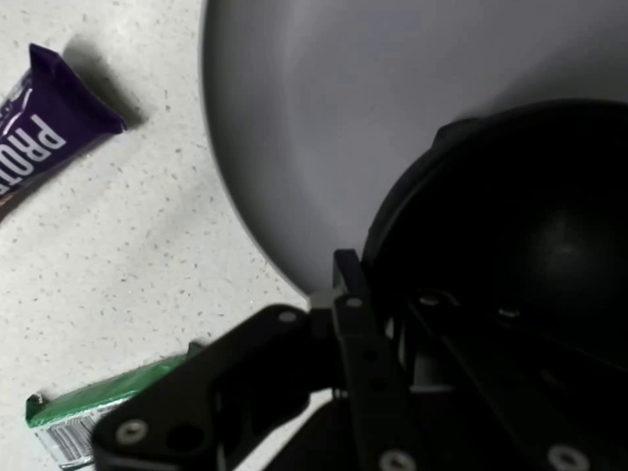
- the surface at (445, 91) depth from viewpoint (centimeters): 20.9
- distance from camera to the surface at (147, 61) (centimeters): 20.8
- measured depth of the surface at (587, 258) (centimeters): 18.4
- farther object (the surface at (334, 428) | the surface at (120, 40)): surface at (120, 40)
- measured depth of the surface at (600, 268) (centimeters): 18.3
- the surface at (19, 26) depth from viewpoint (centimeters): 20.3
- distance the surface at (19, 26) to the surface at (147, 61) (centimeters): 5.9
